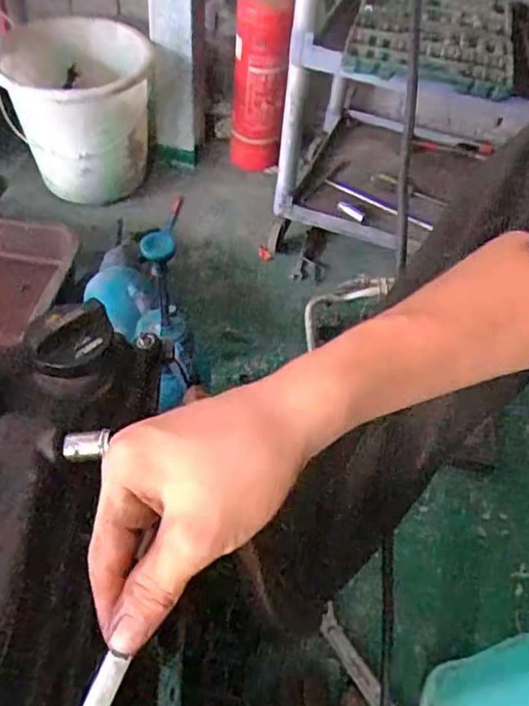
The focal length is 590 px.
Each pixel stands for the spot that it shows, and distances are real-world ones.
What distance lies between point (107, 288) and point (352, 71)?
1.813 feet

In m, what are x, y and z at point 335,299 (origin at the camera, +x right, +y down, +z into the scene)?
(0.143, -0.107, 1.187)

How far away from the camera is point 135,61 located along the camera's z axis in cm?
128.9

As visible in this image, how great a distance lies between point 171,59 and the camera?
1.235 m

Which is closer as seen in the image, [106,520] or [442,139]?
[106,520]

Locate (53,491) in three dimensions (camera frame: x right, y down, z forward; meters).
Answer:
(-0.111, 0.073, 0.312)

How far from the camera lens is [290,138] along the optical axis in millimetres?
1150

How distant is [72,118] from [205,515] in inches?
42.62

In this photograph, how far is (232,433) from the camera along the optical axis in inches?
9.39

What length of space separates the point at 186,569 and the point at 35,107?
1144 millimetres

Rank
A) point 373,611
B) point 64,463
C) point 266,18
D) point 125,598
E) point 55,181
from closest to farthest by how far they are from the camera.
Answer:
point 125,598 < point 64,463 < point 373,611 < point 266,18 < point 55,181

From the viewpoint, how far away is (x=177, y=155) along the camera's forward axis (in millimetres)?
1493

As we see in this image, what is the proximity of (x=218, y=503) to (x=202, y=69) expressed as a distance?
133.9 cm

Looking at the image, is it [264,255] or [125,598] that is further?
[264,255]

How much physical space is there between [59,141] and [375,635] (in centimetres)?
107.2

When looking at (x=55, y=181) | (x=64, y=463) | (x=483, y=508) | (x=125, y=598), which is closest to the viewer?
(x=125, y=598)

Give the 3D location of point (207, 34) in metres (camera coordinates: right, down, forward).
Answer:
(-0.129, -0.712, 1.301)

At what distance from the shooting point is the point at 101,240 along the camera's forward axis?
1.323m

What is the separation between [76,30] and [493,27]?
0.899 meters

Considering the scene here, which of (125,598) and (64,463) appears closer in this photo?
(125,598)

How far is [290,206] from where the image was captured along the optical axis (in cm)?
129.8

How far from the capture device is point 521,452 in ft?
3.481

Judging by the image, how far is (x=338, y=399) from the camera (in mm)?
248
